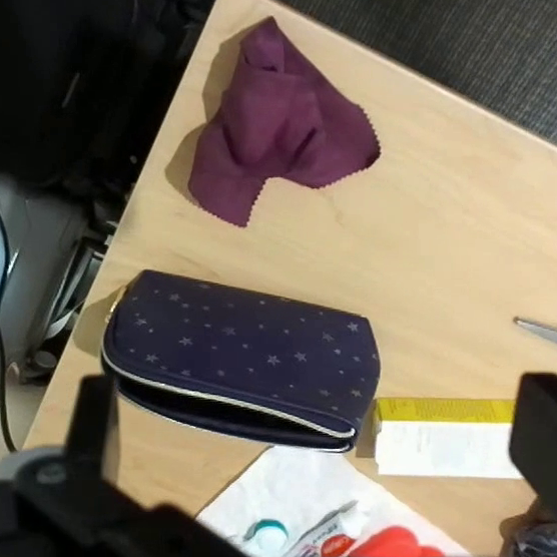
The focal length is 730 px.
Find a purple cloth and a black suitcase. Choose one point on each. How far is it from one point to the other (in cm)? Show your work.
Purple cloth: pixel (287, 130), depth ≈ 44.6 cm
Black suitcase: pixel (33, 53), depth ≈ 99.7 cm
Offset across the image ≈ 36.7 cm
Depth offset = 99.7 - 44.6 = 55.1 cm
Total distance = √(offset across the image² + depth offset²) = √(36.7² + 55.1²) = 66.2 cm
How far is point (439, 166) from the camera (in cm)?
48.1
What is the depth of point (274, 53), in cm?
43.1
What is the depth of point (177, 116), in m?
0.49
